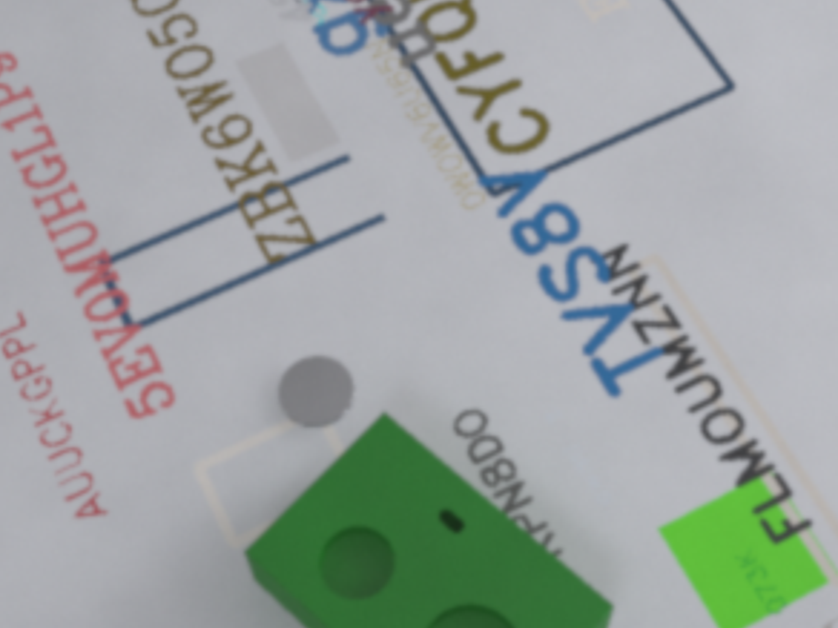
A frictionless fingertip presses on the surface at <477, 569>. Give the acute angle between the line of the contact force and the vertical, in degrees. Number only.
0
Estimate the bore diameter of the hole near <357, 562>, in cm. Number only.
2.0
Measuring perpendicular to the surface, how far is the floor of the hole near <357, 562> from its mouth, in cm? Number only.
0.6
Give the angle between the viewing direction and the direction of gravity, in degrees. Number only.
27
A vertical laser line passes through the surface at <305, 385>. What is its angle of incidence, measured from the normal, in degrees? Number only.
0
